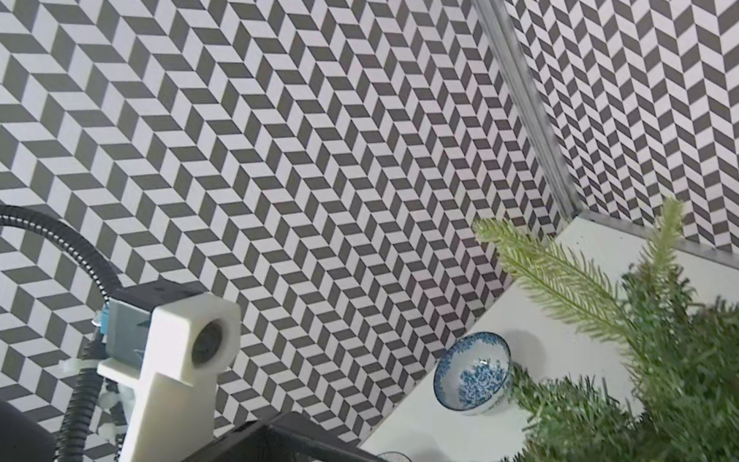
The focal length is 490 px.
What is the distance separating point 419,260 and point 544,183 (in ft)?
0.96

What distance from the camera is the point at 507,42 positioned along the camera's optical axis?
30.09 inches

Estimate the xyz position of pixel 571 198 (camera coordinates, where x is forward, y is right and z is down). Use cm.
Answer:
(92.0, 39.9, -5.9)

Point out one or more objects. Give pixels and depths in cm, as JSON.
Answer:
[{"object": "blue-and-white bowl", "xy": [474, 385], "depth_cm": 72.7}]

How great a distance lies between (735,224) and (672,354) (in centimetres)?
56.7

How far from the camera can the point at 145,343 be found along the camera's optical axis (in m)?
0.23

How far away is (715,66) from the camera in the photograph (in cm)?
50.6

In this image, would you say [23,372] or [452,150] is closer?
[23,372]

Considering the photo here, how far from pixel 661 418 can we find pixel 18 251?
64.5 centimetres

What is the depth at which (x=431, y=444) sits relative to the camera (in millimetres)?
700

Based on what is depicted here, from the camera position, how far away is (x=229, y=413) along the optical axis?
0.75 meters

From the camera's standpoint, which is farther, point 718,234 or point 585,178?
point 585,178

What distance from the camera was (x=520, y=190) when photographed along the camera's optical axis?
0.90m

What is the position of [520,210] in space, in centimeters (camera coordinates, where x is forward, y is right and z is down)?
(90.6, 29.2, -3.6)

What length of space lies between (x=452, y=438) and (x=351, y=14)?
56.6 centimetres

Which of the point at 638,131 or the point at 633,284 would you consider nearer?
the point at 633,284

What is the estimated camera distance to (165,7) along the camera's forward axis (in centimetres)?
58.1

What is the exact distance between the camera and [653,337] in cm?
19.7
